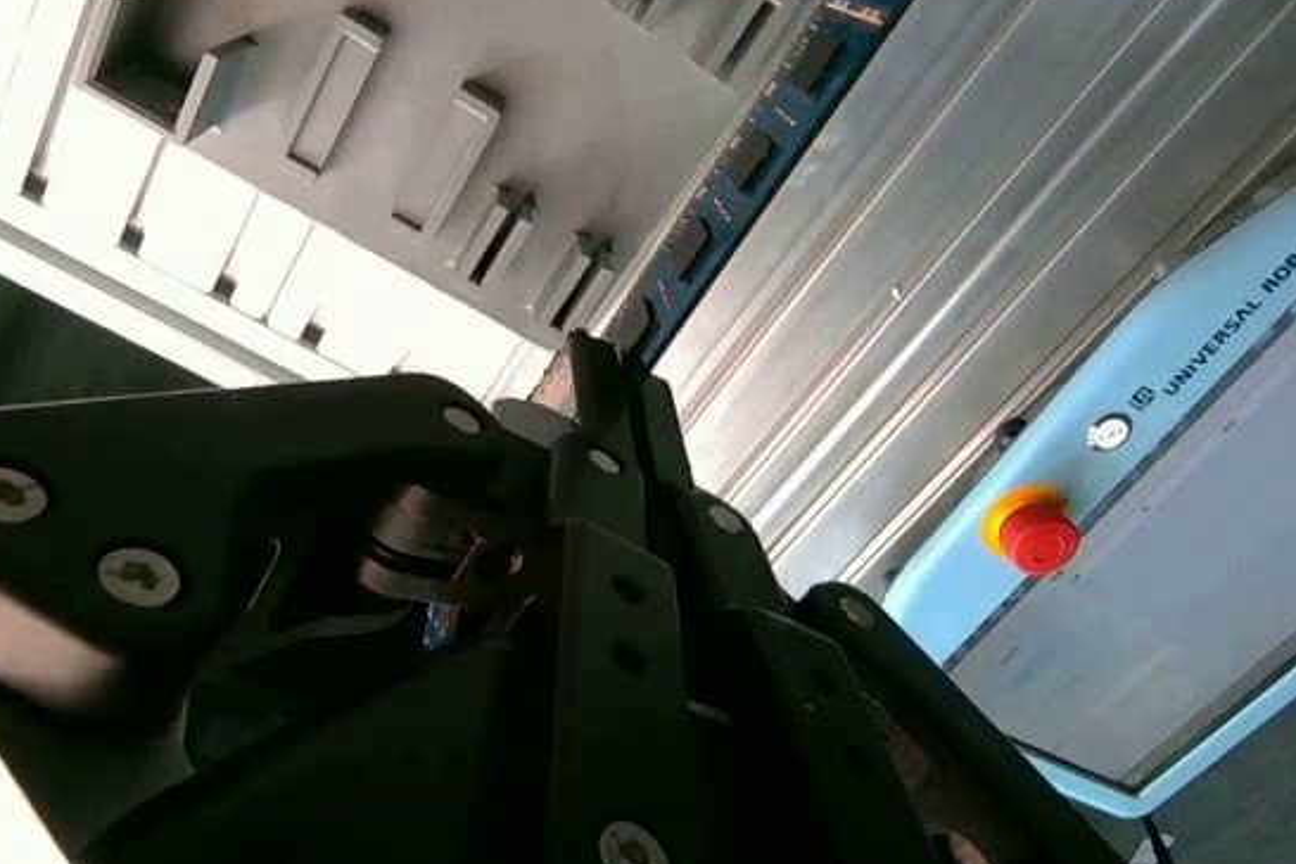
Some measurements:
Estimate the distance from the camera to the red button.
38.0 centimetres

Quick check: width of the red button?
2.9 centimetres

